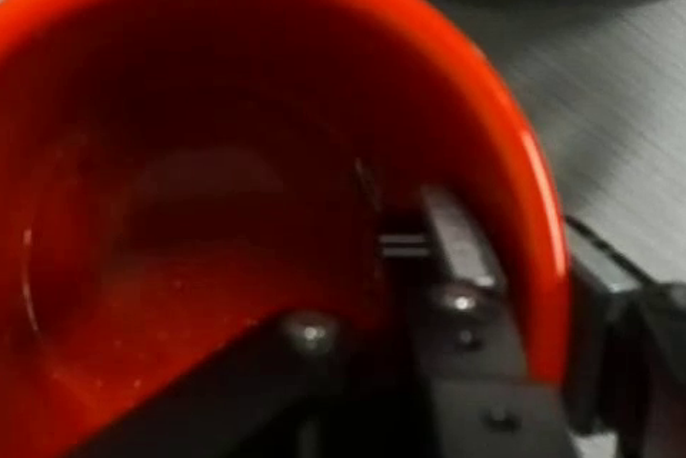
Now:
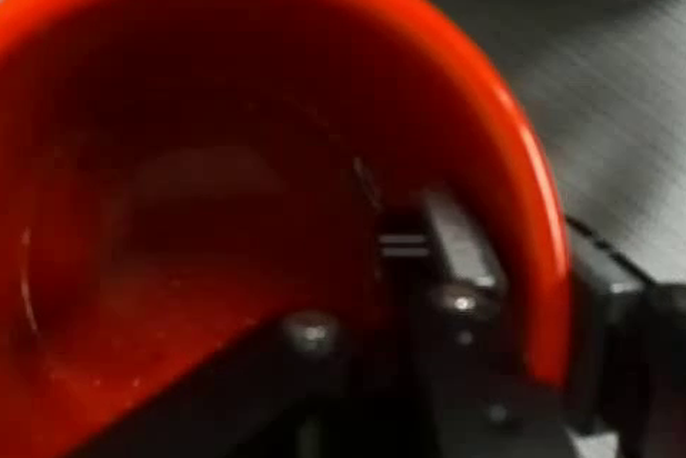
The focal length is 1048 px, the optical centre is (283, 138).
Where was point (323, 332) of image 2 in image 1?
on the gripper
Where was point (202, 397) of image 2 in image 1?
on the gripper
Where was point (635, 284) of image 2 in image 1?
on the gripper
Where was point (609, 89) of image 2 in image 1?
[575, 85]
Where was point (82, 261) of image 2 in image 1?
moved
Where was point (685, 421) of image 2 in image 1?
on the gripper
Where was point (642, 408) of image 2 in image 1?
on the gripper
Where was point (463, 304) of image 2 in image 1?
on the gripper
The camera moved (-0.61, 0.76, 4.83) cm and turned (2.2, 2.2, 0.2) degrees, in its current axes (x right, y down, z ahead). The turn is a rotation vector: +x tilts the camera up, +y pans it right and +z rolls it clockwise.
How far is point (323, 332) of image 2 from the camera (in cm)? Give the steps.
Match in image 1: it moves with the camera, so can't triangulate
Depth ~ 11.9 cm
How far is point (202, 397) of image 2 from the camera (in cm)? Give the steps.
Match in image 1: it moves with the camera, so can't triangulate
Depth ~ 10.8 cm
